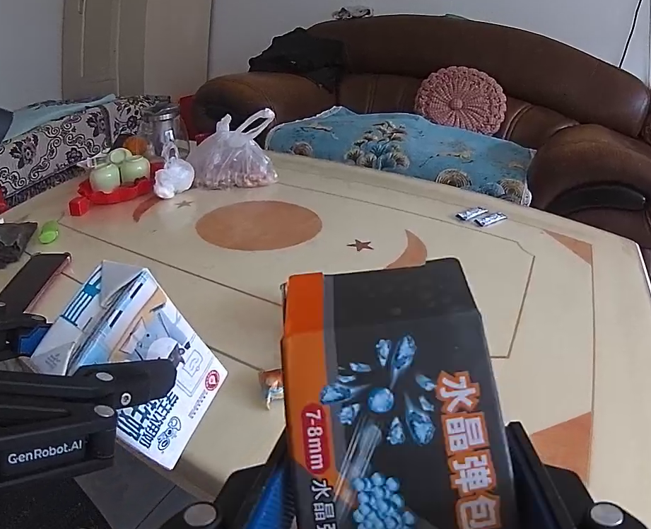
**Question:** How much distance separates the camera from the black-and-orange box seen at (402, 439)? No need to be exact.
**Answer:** That's 9 cm.

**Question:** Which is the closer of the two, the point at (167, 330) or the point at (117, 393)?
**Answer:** It's the point at (117, 393).

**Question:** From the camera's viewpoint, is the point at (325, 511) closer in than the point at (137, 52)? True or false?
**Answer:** True

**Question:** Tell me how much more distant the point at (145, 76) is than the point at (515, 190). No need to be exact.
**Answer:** Estimated 121 cm.

